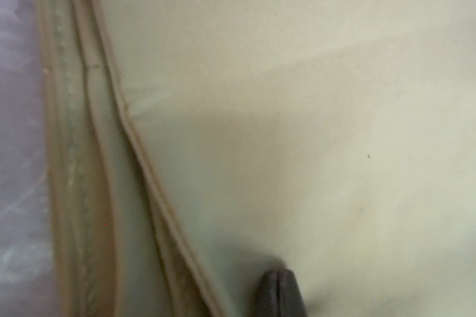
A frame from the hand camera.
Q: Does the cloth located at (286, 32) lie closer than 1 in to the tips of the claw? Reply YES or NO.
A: NO
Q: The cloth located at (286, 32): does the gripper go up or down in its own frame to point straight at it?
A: up
